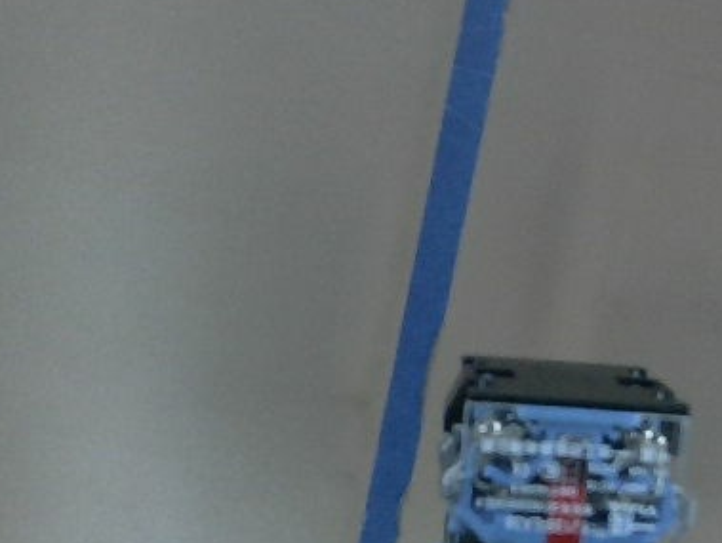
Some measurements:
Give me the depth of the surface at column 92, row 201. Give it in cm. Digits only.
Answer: 22.4
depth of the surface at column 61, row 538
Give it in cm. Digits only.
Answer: 23.1
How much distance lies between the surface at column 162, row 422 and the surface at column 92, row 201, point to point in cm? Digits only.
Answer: 5.6
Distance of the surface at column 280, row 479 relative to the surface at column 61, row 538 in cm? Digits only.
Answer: 6.0
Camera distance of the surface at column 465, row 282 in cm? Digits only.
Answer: 21.0
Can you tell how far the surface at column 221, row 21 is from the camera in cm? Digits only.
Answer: 21.6
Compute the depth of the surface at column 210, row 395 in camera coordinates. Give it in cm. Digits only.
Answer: 22.2
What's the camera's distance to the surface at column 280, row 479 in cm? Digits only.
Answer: 22.0
